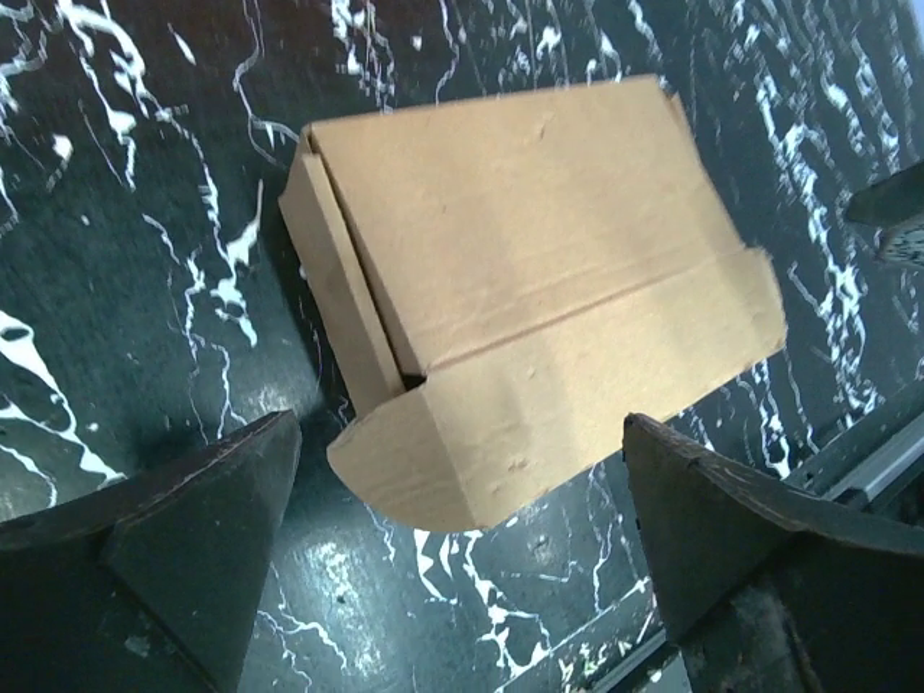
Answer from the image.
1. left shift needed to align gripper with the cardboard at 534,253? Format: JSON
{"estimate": false}
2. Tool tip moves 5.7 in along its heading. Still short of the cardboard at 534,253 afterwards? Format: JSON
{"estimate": false}
